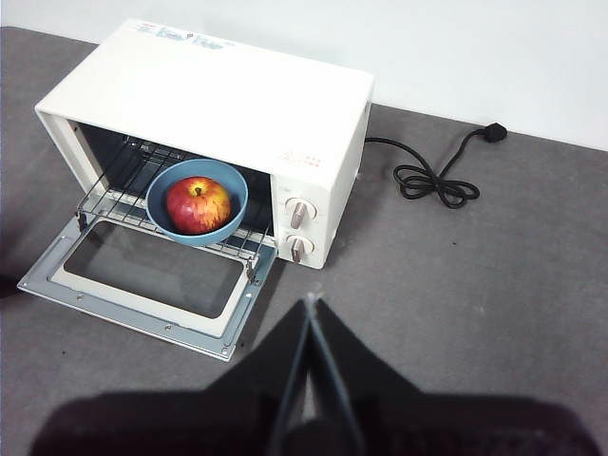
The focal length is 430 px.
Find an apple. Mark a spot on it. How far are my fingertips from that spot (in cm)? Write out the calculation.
Where the fingertips would meet: pixel (311, 309), depth ≈ 13.4 cm
Apple: pixel (198, 203), depth ≈ 49.5 cm
Ahead = object depth - fingertip depth = 49.5 - 13.4 = 36.1 cm
Right of the fingertips ≈ -13.1 cm
Down from the fingertips ≈ -5.2 cm
Straight-line distance = √(ahead² + right² + down²) = √(36.1² + (-13.1)² + (-5.2)²) = 38.8 cm
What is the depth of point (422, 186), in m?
0.71
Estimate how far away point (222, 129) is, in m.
0.48
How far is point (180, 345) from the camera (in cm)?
54.6
